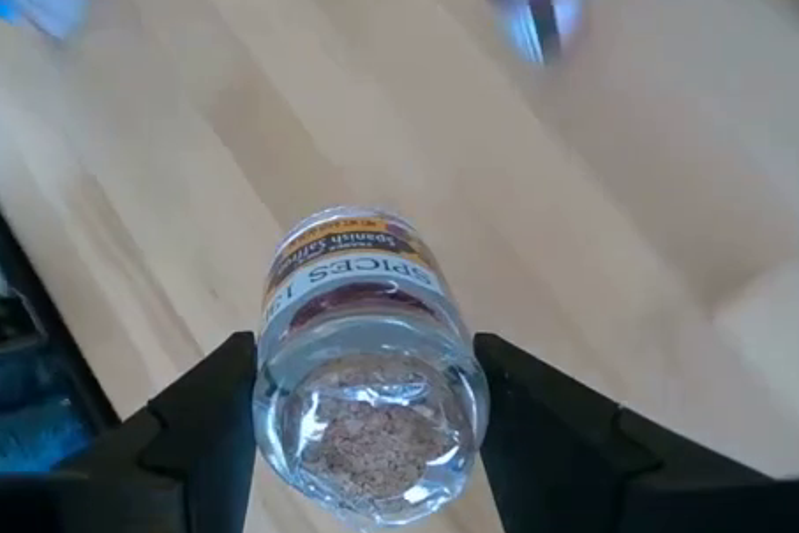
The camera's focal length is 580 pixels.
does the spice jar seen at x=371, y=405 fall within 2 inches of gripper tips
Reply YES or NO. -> YES
